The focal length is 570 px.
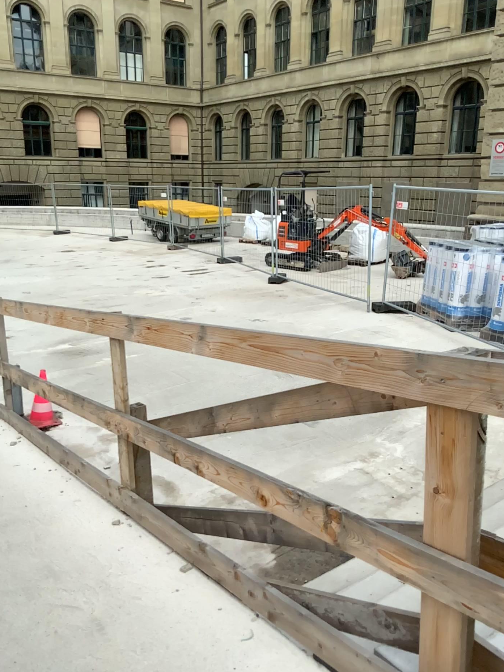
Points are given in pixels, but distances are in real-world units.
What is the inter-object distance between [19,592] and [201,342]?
1348 millimetres

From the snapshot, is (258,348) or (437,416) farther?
(258,348)

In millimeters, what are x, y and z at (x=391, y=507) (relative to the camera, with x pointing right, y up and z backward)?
(964, -1191, -3965)

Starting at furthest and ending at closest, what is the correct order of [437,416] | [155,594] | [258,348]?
[155,594] > [258,348] > [437,416]

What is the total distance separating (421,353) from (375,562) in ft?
2.09

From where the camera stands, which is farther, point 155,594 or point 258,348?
point 155,594

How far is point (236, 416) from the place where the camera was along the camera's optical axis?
7.69 ft

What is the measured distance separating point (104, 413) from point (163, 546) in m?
0.76

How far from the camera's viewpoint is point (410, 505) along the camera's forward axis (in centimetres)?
402

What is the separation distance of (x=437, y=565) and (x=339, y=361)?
0.57 meters

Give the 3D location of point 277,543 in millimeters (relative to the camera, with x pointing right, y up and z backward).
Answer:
(158, -1282, -3546)

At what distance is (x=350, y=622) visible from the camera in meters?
2.00

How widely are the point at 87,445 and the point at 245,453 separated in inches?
51.5

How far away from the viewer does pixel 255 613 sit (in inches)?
84.7

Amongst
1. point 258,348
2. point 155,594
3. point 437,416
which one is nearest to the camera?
point 437,416

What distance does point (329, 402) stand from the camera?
190cm

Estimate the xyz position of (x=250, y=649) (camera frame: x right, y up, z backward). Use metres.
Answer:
(-0.01, -1.08, -1.98)

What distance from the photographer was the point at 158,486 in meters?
4.21

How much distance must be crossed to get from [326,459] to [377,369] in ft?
10.6

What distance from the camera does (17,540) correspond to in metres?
2.86

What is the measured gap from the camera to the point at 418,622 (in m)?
1.77

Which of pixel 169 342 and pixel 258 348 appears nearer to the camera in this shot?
pixel 258 348

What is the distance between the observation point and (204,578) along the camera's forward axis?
241 centimetres
